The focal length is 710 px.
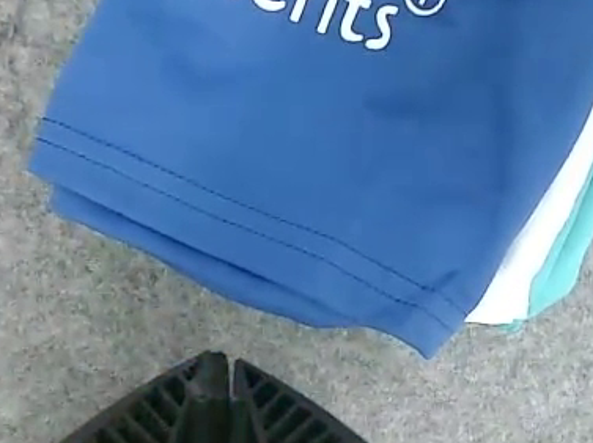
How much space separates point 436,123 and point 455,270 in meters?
0.043

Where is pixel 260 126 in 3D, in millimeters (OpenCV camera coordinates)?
(-11, -28, 208)

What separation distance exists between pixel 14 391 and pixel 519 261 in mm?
181

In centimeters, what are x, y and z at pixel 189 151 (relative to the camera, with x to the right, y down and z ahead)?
(-3.1, -2.0, 20.7)

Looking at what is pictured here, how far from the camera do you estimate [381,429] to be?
0.917ft

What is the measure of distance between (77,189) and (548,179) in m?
0.136

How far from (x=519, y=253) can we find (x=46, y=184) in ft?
0.521

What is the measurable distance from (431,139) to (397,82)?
1.9 cm

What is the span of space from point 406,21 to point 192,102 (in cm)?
6.6

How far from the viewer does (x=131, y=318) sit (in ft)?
0.844

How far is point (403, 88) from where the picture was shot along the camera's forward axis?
0.687 ft

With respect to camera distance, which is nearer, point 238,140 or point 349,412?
point 238,140

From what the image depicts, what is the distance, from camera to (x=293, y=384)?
10.66 inches

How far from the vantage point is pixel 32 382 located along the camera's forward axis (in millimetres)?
254

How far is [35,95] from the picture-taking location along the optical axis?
0.242 m

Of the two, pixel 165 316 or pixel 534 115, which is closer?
pixel 534 115

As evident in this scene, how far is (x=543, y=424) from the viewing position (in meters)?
0.291

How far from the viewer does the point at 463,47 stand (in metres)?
0.208

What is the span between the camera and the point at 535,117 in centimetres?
20.6

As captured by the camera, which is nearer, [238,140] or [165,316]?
[238,140]

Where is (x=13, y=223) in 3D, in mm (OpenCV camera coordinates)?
(-99, 1, 246)
